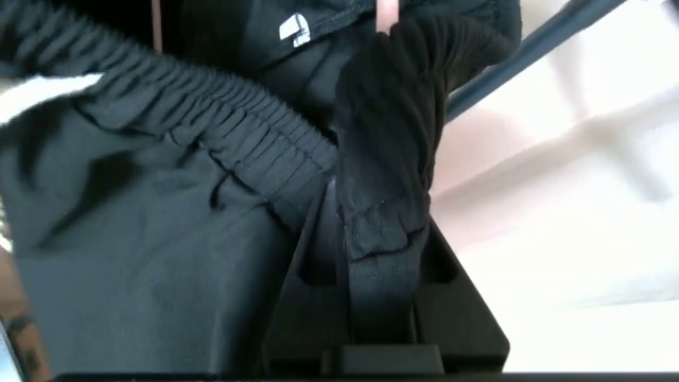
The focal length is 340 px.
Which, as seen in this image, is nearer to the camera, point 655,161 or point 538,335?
point 655,161

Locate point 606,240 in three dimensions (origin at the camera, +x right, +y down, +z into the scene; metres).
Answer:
(0.399, 0.079, 0.503)

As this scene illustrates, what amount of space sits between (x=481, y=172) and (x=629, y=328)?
1.070ft

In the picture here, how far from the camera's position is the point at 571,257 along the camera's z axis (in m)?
0.550

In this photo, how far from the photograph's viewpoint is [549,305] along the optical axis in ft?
1.994

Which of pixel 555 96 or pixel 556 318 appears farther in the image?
pixel 556 318

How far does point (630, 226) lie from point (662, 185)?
6.9 cm

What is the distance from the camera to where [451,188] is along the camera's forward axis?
70.7cm

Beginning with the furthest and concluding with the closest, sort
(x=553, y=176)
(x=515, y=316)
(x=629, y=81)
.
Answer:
1. (x=515, y=316)
2. (x=553, y=176)
3. (x=629, y=81)

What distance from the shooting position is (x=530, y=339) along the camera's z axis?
661mm

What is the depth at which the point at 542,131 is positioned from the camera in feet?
1.751

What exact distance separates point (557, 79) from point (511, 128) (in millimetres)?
101

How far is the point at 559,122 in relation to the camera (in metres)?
0.512

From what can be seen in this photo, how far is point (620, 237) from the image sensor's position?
1.606 ft

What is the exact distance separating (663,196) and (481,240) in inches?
11.12

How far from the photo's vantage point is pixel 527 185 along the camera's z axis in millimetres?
572

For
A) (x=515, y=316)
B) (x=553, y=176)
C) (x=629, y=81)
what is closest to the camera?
(x=629, y=81)

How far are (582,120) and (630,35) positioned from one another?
0.120m

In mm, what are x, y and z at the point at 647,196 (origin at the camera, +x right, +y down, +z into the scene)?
(412, 14, 451)

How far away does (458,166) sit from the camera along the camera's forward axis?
0.667 m

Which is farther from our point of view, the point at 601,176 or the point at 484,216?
the point at 484,216

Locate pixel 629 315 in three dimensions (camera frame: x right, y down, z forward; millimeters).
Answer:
(444, 195, 513)

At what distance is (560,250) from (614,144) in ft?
0.614
